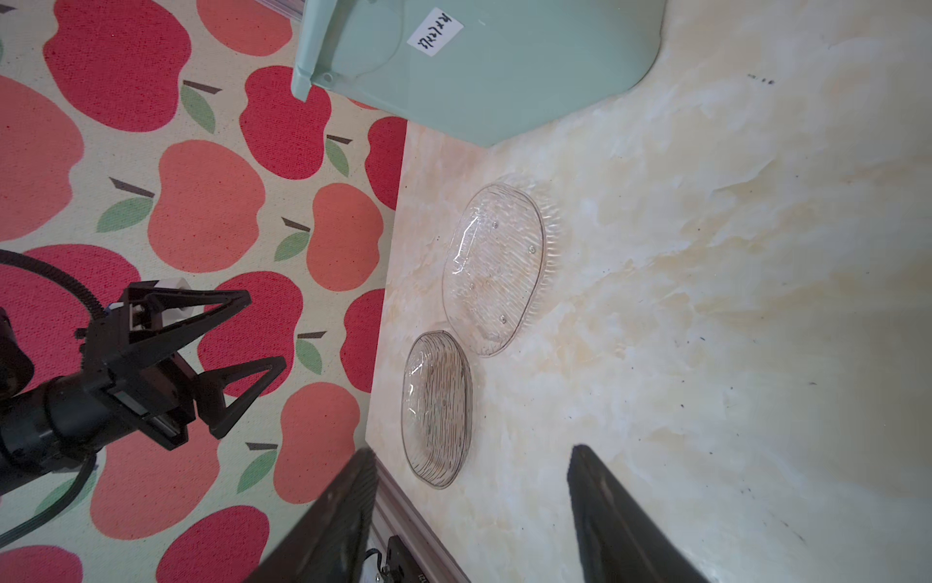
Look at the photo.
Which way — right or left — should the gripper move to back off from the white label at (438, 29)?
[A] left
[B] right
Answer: [B] right
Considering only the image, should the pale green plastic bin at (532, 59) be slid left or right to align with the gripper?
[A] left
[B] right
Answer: [A] left
